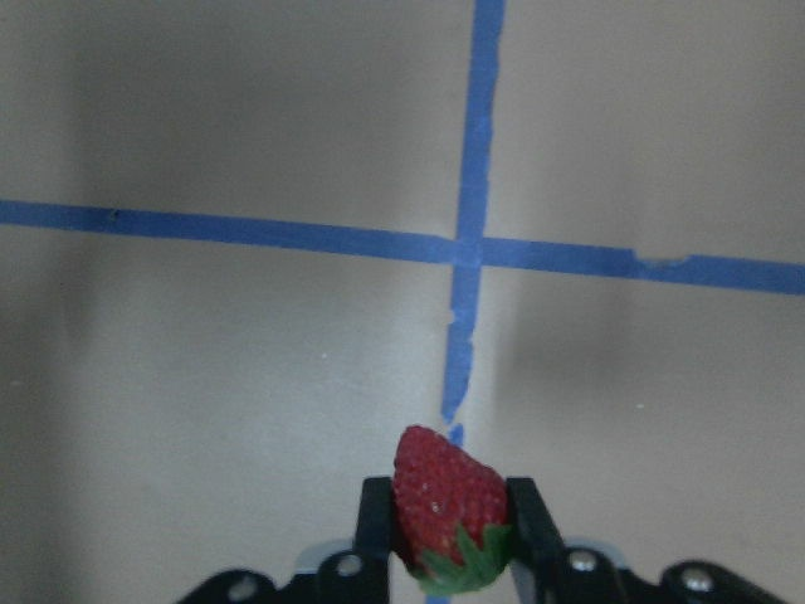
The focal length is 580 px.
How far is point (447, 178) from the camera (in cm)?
20.0
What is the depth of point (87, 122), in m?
0.224
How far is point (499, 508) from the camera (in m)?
0.136
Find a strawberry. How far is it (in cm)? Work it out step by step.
Location: (448, 496)
Edge pixels: (396, 511), (505, 507)
Size in pixels = √((505 - 396)² + (511 - 507)²) = 109 px
Physical size ≈ 2.6 cm
Distance from the camera = focal length × physical size / size in pixels = 580 × 2.6 / 109 = 13.8 cm
